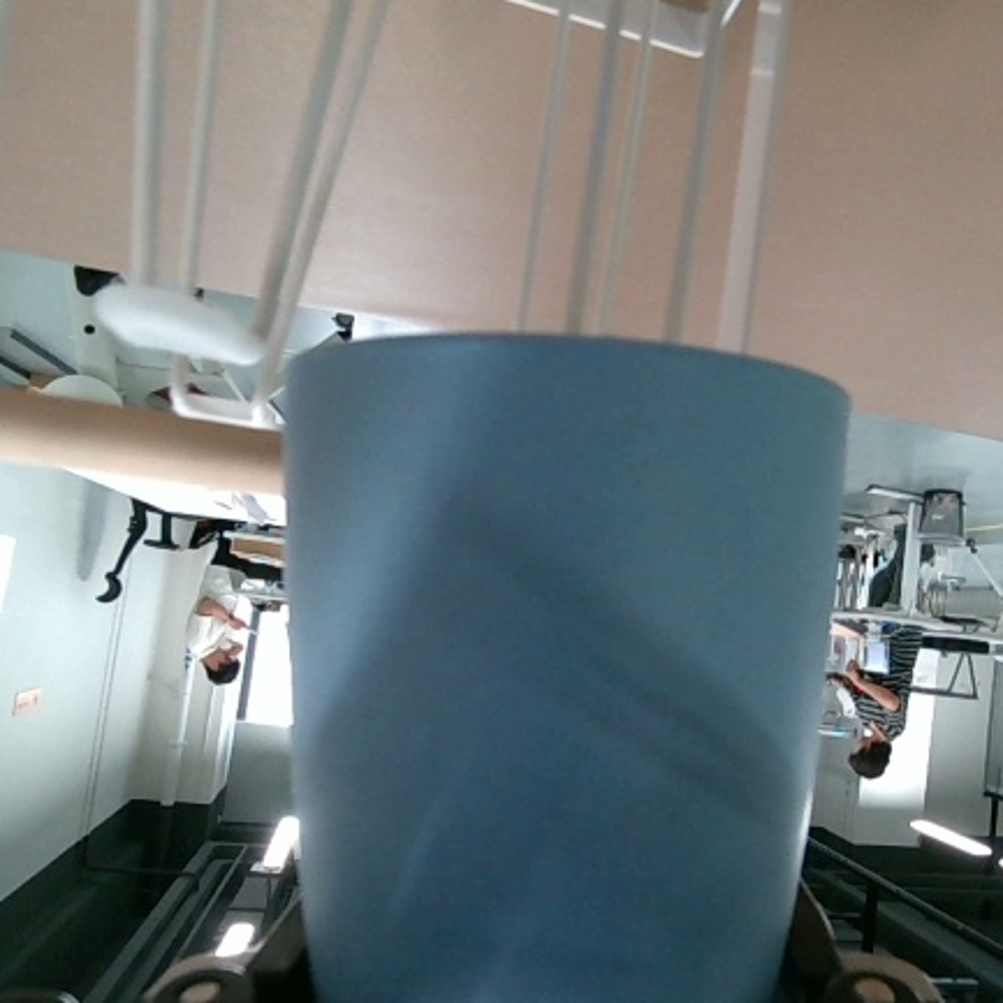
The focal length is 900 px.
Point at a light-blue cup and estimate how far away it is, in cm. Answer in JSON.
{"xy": [564, 540], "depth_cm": 8.8}
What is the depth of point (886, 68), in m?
0.286
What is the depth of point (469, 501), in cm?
8.8
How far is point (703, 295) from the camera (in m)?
0.488
